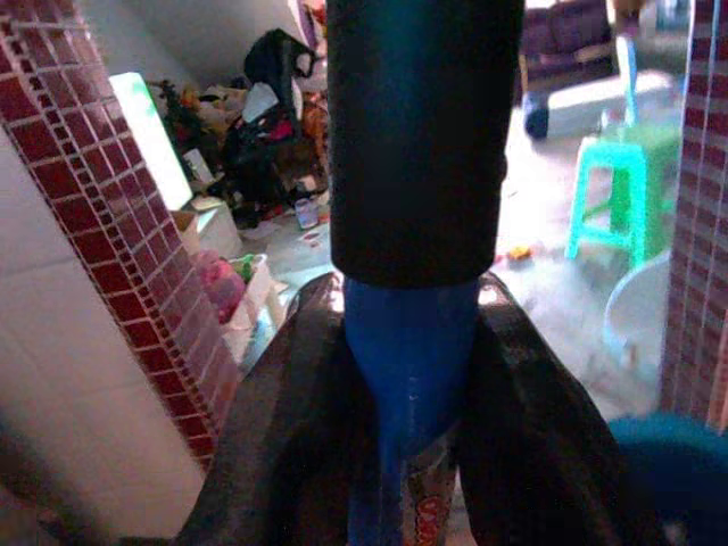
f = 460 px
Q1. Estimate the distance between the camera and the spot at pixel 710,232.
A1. 734 millimeters

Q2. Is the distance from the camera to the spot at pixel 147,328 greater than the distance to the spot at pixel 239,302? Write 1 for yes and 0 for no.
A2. 0

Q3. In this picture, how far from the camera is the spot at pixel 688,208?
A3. 775 millimeters

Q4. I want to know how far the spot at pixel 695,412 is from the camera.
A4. 849 millimeters

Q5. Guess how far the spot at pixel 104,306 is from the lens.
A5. 675 millimeters

